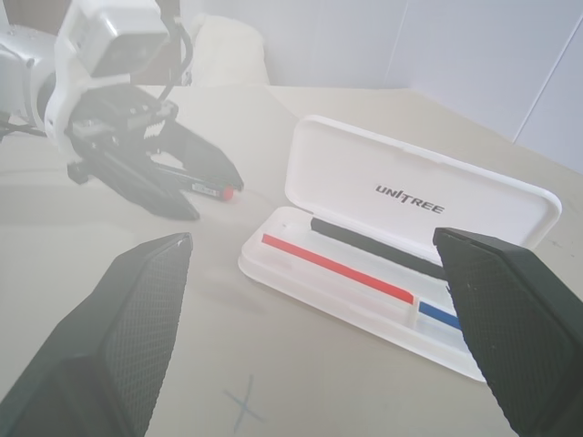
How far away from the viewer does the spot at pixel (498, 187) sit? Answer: 24.0 centimetres
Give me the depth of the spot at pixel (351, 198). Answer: 28.6 centimetres
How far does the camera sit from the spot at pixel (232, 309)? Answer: 26.1 centimetres
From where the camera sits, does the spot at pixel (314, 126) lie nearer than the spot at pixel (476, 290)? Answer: no
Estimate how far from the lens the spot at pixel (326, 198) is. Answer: 29.2 centimetres
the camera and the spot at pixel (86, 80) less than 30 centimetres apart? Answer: yes
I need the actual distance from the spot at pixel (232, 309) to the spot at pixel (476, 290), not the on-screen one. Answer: 20.5 centimetres
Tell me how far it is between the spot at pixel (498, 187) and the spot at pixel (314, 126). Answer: 13.5 centimetres
